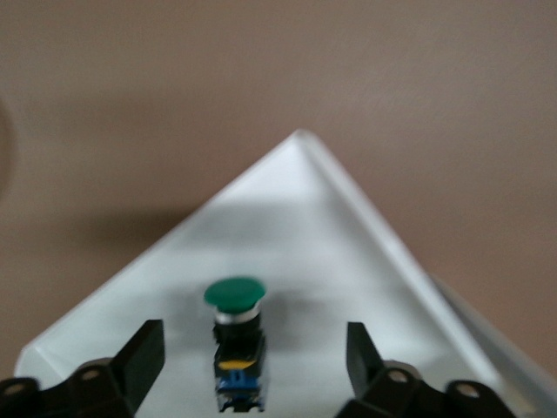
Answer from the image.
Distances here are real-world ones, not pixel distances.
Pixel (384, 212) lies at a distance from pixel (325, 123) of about 9.1 centimeters.
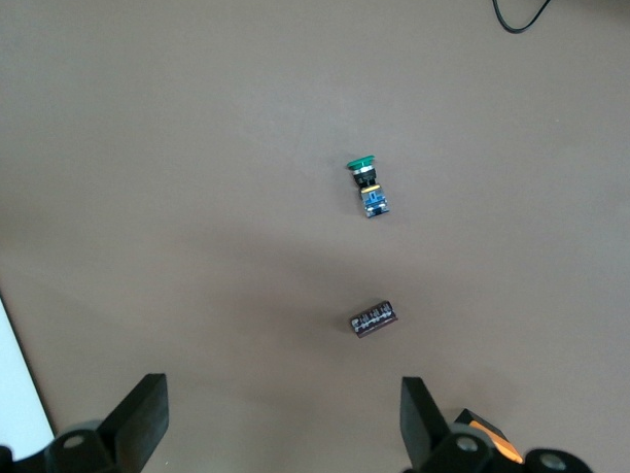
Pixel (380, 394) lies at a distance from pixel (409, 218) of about 26.7 centimeters.
